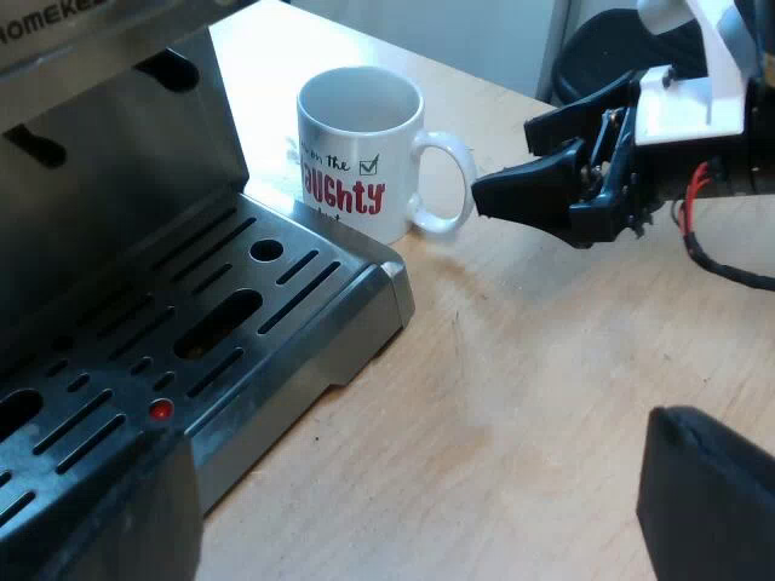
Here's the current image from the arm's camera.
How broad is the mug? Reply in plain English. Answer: About 11 cm across.
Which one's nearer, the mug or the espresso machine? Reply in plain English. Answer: The nearer one is the espresso machine.
